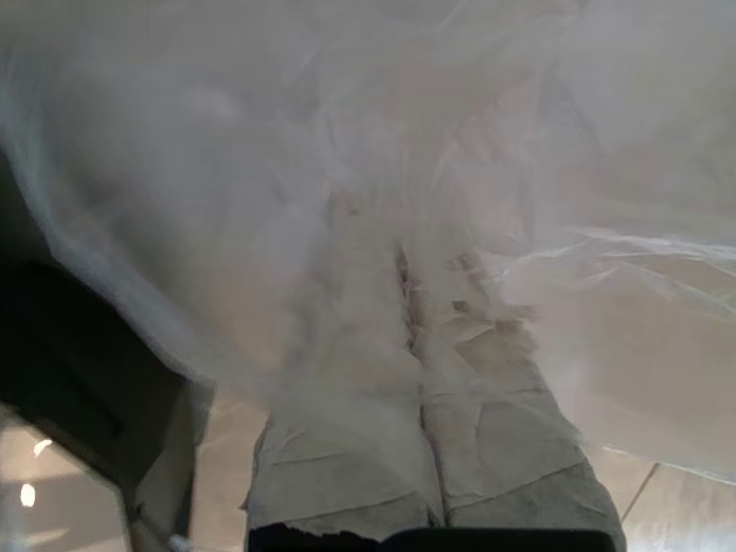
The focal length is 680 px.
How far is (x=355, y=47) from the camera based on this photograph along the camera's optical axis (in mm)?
458

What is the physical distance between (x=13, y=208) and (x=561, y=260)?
448mm

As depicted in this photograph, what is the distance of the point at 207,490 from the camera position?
689 mm

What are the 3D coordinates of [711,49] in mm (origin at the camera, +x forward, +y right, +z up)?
(467, 232, 154)

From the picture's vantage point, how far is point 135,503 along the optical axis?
1.536ft

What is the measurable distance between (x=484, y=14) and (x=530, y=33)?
0.034 meters

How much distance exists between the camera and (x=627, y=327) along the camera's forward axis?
0.601 metres

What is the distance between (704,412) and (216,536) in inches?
19.36

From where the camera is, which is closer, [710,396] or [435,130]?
[435,130]

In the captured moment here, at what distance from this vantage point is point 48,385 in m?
0.424

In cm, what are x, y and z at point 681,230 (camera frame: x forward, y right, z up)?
(53.0, 23.7, 3.5)

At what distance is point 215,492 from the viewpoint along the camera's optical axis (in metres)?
0.689

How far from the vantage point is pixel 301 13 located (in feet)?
1.474

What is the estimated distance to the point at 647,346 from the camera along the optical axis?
0.605 metres

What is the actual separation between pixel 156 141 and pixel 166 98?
0.034 meters

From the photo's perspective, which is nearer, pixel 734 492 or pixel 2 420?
pixel 2 420

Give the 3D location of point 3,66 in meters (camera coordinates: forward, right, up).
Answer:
(0.477, -0.266, 0.153)

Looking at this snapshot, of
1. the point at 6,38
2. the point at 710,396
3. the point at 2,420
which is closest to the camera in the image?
the point at 2,420

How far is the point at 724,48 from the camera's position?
1.535 ft

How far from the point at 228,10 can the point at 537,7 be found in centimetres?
20.7

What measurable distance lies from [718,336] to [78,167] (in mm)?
544

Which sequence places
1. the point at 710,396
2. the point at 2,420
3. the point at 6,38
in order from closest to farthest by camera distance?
the point at 2,420 < the point at 6,38 < the point at 710,396

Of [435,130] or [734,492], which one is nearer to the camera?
[435,130]
